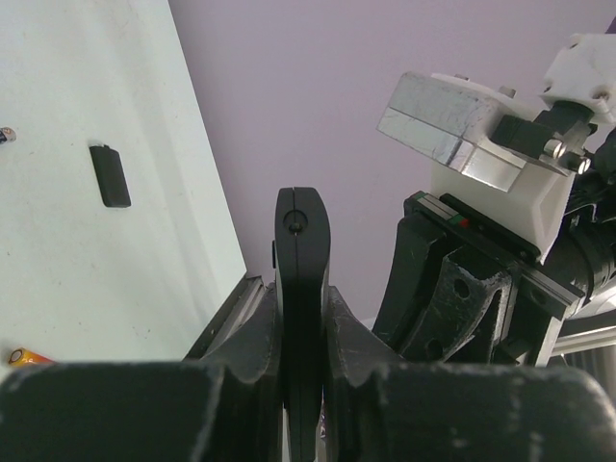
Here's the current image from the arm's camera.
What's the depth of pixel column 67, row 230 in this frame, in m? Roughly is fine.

Close to 0.28 metres.

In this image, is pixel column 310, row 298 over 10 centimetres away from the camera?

no

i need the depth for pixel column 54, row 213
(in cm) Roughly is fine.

About 28 centimetres.

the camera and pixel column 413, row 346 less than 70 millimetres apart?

no

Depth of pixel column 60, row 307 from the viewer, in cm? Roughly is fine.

26 centimetres or so.

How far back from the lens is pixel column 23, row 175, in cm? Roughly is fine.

Around 26 centimetres.

